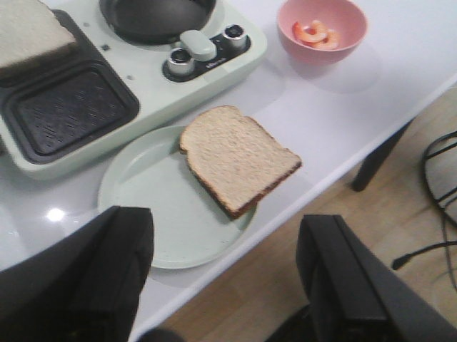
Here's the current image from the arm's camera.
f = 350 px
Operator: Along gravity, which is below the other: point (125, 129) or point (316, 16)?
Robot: point (316, 16)
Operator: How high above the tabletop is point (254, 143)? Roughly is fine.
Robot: 3 cm
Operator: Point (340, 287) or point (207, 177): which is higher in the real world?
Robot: point (340, 287)
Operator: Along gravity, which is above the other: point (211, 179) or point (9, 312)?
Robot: point (9, 312)
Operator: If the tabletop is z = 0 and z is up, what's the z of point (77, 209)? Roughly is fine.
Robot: 0 cm
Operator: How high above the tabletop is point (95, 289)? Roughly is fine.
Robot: 31 cm
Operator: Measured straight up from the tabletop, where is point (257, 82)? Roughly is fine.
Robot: 0 cm
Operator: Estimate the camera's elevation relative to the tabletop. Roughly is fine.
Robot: 39 cm
